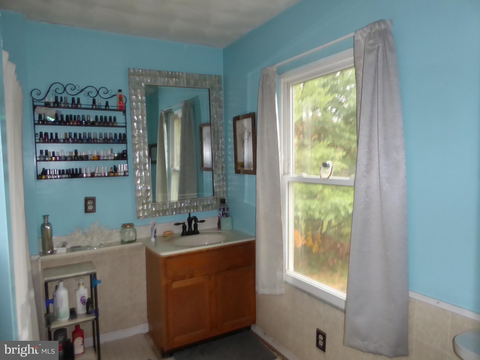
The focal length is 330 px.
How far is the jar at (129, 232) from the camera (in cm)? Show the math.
Endpoints: (128, 222), (128, 243)
True size ≈ 16.0 cm
Apparent size = 243 − 222 = 21 px
Depth = focal length × true size / apparent size = 330 × 16.0 / 21 = 251.4 cm
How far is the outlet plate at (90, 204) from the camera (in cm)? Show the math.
Endpoints: (90, 196), (90, 213)
True size ≈ 12.6 cm
Apparent size = 213 − 196 = 17 px
Depth = focal length × true size / apparent size = 330 × 12.6 / 17 = 244.6 cm
